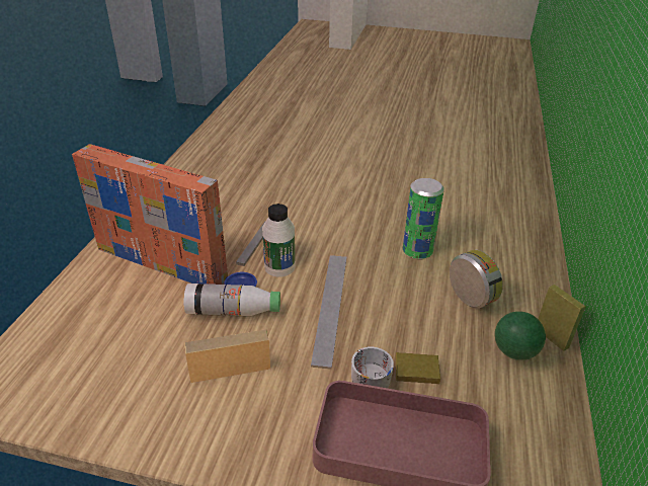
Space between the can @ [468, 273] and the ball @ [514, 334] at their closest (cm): 3.8 cm
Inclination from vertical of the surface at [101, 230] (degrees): 0°
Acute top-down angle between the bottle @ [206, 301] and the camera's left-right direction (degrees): 2°
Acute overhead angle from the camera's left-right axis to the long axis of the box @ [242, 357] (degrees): 14°
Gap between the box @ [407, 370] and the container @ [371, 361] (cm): 0.7 cm
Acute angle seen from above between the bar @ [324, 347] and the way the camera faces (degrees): 6°
